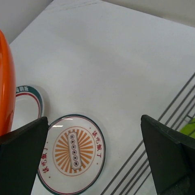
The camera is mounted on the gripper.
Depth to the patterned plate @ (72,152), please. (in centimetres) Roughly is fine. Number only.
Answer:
37
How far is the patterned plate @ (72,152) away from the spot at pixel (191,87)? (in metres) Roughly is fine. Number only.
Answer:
0.30
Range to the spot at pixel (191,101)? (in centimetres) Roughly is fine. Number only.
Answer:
33
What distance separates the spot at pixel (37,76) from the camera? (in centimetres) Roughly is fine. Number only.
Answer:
52
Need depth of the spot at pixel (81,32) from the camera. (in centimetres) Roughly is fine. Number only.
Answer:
54
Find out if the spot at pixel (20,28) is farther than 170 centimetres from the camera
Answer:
Nope.
